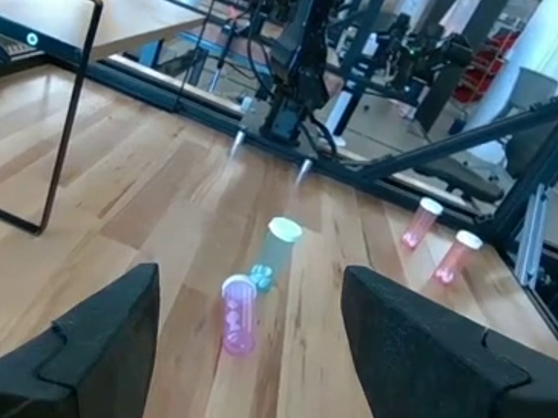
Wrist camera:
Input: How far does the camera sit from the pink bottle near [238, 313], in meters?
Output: 0.376m
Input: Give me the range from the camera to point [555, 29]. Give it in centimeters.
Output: 409.4cm
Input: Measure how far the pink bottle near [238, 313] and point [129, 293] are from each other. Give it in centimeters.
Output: 29.8cm
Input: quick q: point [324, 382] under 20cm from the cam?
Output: no
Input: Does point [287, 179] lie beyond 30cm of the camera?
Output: yes
